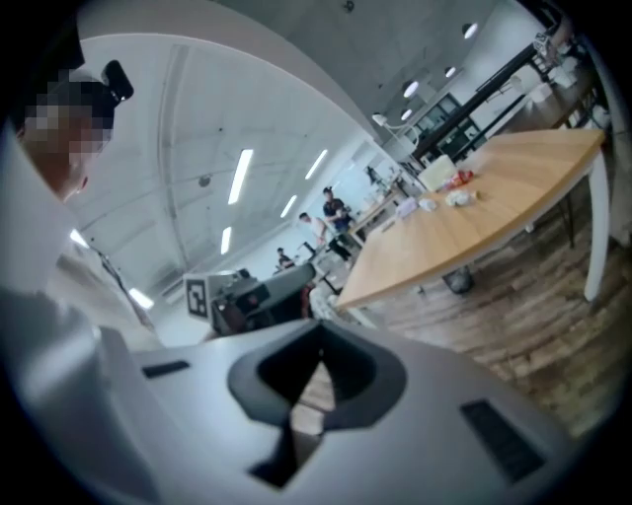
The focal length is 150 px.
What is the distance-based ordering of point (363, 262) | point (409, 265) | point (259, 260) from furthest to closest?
point (259, 260) → point (363, 262) → point (409, 265)

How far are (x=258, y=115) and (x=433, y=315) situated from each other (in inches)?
161.81

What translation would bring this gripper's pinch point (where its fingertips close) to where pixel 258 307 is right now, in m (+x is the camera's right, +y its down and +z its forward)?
(-0.070, 0.023, 0.064)

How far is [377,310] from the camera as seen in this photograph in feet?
4.921

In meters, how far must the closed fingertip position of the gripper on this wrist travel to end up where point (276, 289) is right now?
0.078

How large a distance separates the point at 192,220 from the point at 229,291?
13.950ft

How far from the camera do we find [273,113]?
2.547m

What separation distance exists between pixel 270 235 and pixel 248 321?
603.6 cm

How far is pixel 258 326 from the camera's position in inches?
7.23

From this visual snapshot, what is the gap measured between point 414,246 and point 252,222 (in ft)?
20.656

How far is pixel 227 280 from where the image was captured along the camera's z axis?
202 millimetres

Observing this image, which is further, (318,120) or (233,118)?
(318,120)

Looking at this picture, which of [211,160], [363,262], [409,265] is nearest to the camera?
[409,265]

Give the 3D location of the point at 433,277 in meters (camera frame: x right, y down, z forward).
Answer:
(0.341, 0.093, 0.379)

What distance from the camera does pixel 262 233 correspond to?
5843 mm

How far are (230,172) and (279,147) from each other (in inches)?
63.72

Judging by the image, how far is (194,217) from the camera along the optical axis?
301.7 centimetres

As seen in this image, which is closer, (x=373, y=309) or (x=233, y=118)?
(x=373, y=309)

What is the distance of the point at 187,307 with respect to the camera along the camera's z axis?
0.167 m

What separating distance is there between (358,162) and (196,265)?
21.574 ft

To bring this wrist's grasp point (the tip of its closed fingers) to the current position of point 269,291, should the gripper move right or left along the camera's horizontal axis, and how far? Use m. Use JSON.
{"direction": "left", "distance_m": 0.054}

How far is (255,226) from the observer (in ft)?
19.366

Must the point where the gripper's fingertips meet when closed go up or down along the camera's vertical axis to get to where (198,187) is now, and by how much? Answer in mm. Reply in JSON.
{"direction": "up", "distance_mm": 1335}

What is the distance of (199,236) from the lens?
3.687 meters

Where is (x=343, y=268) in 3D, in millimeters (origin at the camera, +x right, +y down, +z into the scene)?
(600, 565, 3766)

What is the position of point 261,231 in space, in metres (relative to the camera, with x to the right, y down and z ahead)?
(-2.427, -0.648, 5.874)

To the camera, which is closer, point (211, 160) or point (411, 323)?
point (411, 323)
